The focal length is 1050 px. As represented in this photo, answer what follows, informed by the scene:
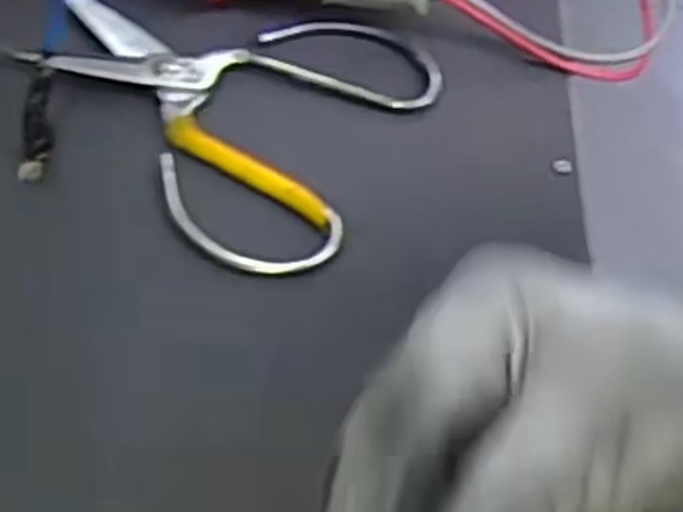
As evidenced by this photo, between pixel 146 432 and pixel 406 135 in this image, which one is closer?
pixel 146 432

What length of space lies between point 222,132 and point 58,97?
0.076 metres

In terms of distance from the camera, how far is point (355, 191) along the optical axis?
46.2 cm

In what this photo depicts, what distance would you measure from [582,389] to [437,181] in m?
0.248

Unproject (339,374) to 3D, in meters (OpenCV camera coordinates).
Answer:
(-0.001, 0.047, 0.416)

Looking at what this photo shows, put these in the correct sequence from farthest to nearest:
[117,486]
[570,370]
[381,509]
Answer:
[117,486]
[570,370]
[381,509]

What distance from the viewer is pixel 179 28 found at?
0.526 metres

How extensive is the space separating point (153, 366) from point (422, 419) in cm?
21.0

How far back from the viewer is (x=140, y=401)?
1.315 ft

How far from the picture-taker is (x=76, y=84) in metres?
0.490

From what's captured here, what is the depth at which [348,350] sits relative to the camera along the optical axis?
421mm

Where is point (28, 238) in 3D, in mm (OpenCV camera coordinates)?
(-133, -7, 457)

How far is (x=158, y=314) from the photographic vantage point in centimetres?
42.0

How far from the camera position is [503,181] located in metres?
0.473

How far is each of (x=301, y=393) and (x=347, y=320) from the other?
3.7cm

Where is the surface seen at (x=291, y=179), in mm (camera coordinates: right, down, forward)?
(-22, -33, 461)

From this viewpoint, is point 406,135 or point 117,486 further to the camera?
point 406,135

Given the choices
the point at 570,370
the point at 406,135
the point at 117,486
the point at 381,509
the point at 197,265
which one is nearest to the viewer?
the point at 381,509

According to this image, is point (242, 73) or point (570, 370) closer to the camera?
point (570, 370)

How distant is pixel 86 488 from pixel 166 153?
0.153 metres

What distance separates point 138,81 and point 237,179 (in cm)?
7.2

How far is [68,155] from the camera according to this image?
0.476m

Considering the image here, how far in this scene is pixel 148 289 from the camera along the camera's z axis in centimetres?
42.9
